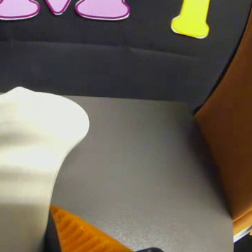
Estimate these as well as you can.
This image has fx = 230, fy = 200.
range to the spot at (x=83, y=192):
21.1 centimeters
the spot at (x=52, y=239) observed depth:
9.6 centimeters
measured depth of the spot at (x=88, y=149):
24.5 centimeters
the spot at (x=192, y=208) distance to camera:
24.6 centimeters
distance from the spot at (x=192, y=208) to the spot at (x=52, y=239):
19.5 centimeters
